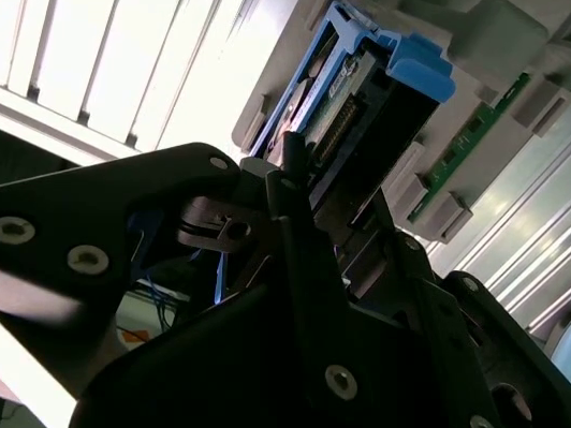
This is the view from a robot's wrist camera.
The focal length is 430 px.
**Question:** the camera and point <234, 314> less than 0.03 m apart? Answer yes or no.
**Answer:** no

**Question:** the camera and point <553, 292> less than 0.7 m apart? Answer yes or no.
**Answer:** yes

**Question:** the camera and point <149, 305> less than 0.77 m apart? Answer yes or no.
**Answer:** no

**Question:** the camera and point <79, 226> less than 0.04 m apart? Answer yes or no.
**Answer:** no

